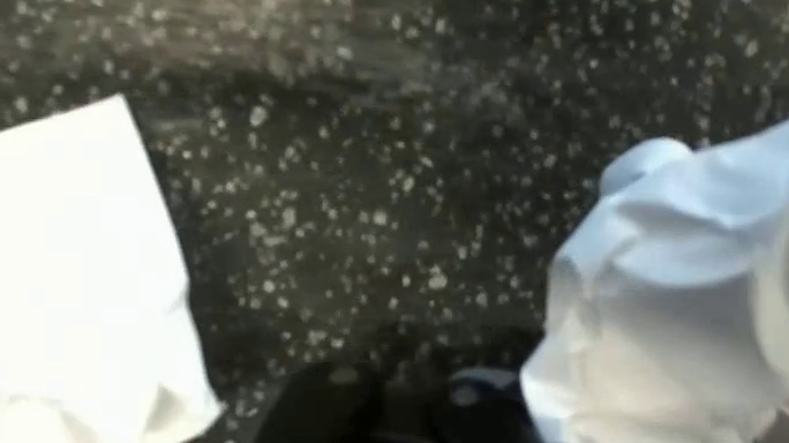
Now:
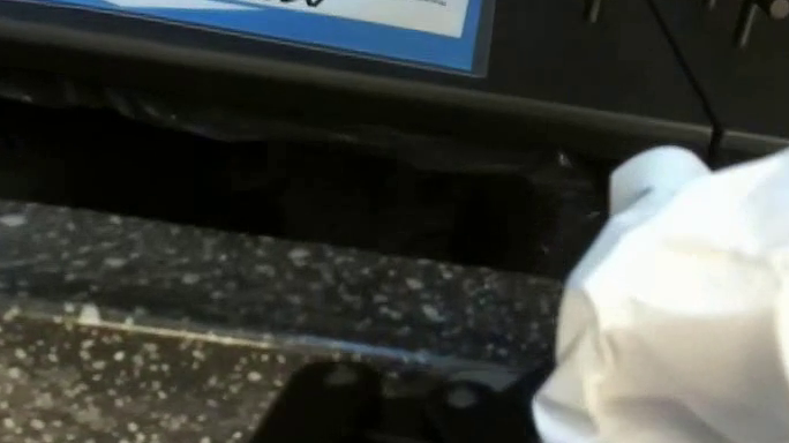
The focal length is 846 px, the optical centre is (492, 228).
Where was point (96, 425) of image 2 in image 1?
out of view
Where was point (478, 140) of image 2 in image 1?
hidden
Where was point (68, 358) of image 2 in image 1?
out of view
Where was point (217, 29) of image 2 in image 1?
out of view
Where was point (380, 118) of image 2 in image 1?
hidden
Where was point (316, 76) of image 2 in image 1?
out of view
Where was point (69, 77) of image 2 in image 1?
out of view
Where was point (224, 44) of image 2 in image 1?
out of view
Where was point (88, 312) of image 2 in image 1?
out of view
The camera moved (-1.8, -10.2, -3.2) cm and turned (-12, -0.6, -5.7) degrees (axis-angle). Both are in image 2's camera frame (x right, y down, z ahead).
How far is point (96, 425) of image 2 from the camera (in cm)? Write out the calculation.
Same point in image 1: out of view, so can't triangulate
Depth ~ 16.7 cm
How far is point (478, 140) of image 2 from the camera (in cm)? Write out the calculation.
Same point in image 1: hidden, so can't triangulate
Depth ~ 33.1 cm
